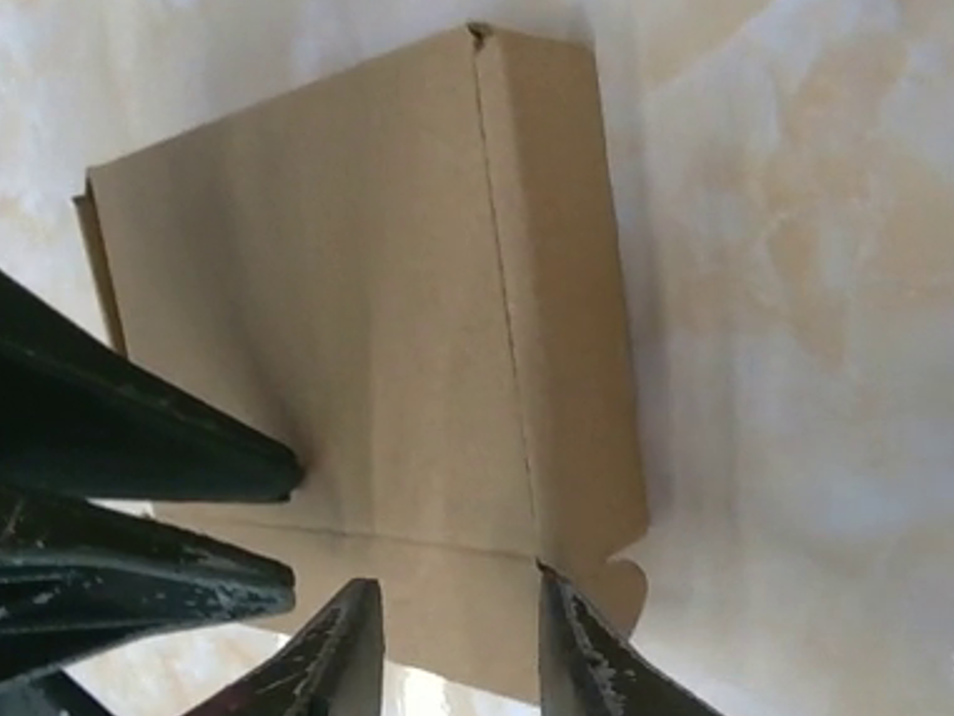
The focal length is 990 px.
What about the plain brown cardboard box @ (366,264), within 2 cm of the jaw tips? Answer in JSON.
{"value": false}
